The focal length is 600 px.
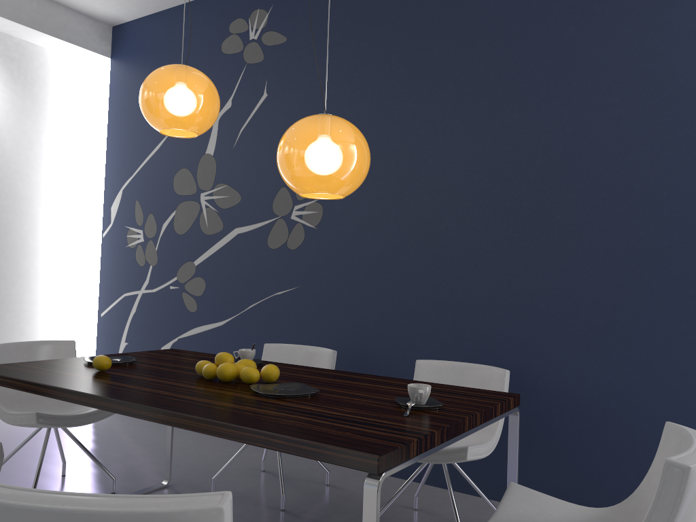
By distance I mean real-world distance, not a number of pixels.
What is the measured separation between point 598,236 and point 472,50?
53.0 inches

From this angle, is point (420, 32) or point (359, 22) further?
point (359, 22)

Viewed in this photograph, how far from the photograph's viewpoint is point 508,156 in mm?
3470

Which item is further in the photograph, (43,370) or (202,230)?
(202,230)

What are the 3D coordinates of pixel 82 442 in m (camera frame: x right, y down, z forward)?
(-1.90, 1.29, 4.31)

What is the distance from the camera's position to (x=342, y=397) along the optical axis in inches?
86.2

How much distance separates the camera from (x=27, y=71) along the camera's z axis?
523 cm

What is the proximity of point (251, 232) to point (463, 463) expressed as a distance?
2.22m

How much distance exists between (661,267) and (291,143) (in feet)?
6.60

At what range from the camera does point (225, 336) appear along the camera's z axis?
15.1ft

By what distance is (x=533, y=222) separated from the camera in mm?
3375

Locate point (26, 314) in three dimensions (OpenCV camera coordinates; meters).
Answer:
(-2.80, 0.46, 5.25)

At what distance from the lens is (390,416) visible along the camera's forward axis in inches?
74.9

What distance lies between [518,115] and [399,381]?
5.79 feet

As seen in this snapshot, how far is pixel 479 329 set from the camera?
11.5 ft

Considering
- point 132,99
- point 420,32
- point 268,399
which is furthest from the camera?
point 132,99

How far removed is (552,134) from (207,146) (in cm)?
271

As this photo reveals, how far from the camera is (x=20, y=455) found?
13.0ft

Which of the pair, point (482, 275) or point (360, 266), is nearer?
point (482, 275)

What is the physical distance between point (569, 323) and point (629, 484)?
849 mm

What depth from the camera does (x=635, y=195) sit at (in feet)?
10.2

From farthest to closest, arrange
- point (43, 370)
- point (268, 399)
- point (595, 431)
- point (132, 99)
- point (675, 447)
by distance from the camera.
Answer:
point (132, 99)
point (595, 431)
point (43, 370)
point (268, 399)
point (675, 447)

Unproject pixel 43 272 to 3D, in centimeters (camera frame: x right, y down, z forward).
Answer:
(-271, 11, 537)
